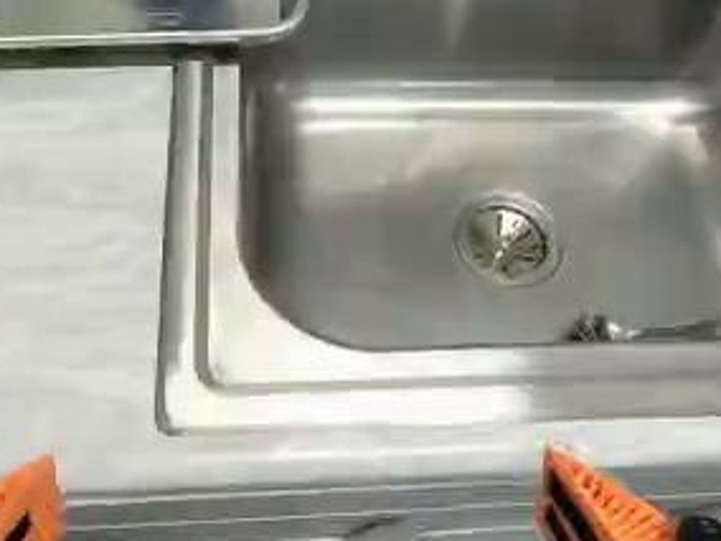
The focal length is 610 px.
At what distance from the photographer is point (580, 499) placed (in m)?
0.156

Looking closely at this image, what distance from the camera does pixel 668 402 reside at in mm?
353

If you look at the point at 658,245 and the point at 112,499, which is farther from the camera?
the point at 658,245

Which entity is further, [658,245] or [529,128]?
[529,128]

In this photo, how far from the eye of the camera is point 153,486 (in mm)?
295

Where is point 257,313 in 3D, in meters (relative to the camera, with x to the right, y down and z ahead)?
(-0.060, 0.025, 0.344)

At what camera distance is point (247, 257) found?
1.215 feet

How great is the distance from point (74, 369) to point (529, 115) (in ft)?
1.859

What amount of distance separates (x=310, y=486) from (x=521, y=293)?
33.8 centimetres

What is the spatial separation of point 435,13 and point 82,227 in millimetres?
426

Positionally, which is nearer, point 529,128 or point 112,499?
point 112,499

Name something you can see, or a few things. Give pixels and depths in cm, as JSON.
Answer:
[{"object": "rectangular stainless-steel sink", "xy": [382, 72], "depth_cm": 66.6}, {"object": "round metal drain", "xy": [506, 240], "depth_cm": 61.8}]

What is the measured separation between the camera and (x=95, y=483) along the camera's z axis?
0.952 feet

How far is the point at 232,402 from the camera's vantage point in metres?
0.316

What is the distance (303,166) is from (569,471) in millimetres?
501

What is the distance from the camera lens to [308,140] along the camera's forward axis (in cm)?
63.9

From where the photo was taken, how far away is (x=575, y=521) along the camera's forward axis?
6.22 inches

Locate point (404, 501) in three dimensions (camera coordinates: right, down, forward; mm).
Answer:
(25, 133, 344)
